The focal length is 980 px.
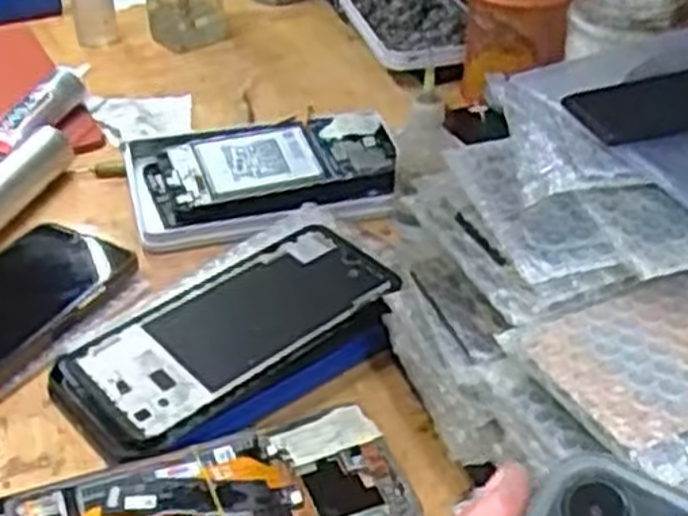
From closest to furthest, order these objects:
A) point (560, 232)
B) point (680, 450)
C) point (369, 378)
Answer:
point (680, 450), point (560, 232), point (369, 378)

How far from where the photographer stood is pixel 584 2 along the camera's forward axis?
616 mm

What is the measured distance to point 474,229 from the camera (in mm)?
395

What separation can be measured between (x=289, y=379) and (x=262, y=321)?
0.107ft

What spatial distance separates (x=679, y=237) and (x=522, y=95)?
0.095 meters

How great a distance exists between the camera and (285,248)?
0.536 m

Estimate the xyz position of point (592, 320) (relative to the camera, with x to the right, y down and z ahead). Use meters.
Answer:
(0.091, 0.023, 0.364)

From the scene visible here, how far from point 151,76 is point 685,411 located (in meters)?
0.603

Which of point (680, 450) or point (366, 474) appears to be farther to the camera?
point (366, 474)

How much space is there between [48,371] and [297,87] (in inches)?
13.39

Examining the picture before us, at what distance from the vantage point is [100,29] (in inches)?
34.97

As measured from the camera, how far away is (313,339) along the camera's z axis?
0.485 metres

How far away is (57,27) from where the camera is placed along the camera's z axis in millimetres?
896

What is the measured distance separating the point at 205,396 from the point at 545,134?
0.634 feet

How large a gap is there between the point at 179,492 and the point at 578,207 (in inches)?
7.91

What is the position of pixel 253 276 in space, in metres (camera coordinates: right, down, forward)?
(-0.048, 0.010, 0.526)

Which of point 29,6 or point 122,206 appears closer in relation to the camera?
point 122,206

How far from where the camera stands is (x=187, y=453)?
43.4cm

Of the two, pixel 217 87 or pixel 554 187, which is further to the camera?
pixel 217 87

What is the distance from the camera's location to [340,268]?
52.4 cm

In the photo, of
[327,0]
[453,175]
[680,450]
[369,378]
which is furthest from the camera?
[327,0]

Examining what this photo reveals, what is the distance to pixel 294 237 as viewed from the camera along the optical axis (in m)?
0.541

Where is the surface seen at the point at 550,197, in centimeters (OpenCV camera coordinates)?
(7.9, -2.3, 37.9)
